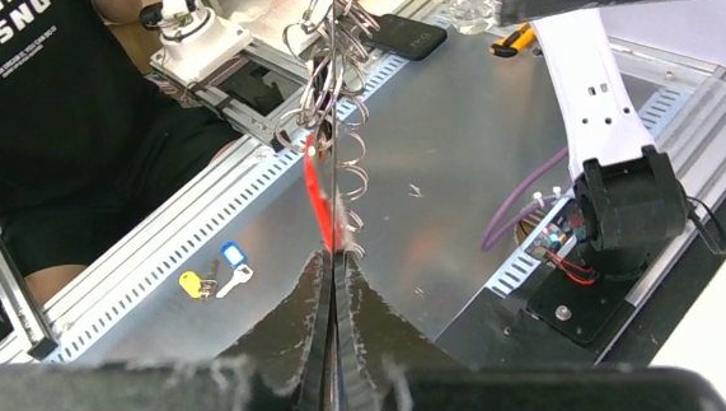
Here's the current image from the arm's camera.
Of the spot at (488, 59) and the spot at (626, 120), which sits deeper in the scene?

The spot at (488, 59)

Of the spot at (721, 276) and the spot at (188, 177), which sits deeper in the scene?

The spot at (188, 177)

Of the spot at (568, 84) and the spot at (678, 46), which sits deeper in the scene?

The spot at (678, 46)

